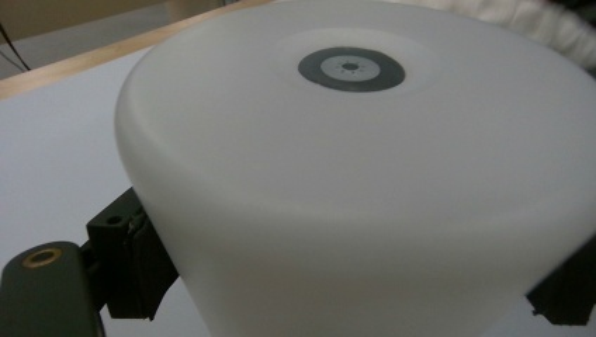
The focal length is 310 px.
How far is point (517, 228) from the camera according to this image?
1.88 inches

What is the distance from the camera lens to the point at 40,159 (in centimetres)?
22.6

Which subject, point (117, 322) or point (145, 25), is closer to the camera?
point (117, 322)

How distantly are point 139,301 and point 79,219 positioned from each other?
0.479ft

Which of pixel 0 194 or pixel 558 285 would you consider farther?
pixel 0 194

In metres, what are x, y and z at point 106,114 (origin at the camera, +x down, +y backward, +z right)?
(-0.048, -0.267, -0.169)

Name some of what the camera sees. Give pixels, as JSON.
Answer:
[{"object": "small dark ring", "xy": [350, 68]}]

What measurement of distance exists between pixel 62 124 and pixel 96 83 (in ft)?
0.22

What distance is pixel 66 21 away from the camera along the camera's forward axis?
1.24m

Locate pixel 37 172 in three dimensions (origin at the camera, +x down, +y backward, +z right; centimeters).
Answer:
(0.2, -21.7, -18.7)

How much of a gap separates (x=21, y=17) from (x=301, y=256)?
5.233ft

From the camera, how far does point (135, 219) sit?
0.07 metres

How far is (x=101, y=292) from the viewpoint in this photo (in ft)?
0.24

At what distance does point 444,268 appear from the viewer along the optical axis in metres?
0.05

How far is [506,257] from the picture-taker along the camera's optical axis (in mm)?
48

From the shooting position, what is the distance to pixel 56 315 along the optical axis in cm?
5.6

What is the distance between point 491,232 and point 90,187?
0.773ft

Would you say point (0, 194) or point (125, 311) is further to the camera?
point (0, 194)
